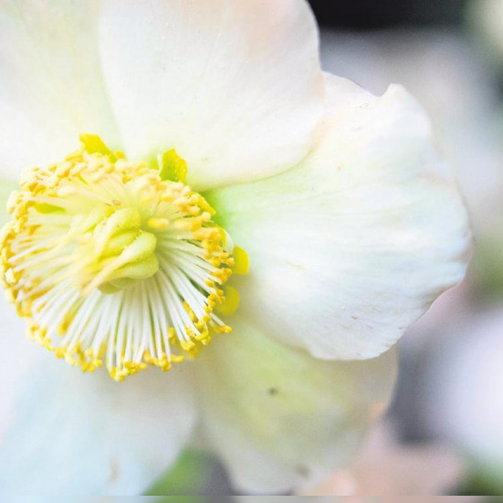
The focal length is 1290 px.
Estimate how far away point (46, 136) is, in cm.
14.4
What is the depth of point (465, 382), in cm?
19.1
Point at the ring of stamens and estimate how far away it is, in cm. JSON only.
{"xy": [115, 261], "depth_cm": 13.9}
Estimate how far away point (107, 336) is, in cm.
14.6
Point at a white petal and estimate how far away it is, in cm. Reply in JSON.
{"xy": [351, 229], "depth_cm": 13.2}
